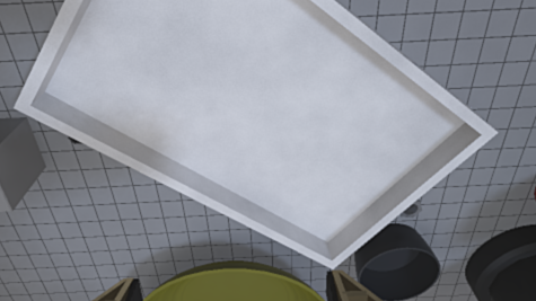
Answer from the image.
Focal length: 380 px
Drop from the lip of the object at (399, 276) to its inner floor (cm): 2.5 centimetres
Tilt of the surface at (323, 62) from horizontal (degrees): 0 degrees
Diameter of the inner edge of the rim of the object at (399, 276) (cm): 5.9 centimetres
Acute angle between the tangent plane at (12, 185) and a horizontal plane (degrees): 90 degrees
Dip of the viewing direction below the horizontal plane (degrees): 55 degrees
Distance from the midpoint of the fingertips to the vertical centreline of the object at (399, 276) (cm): 19.1 centimetres
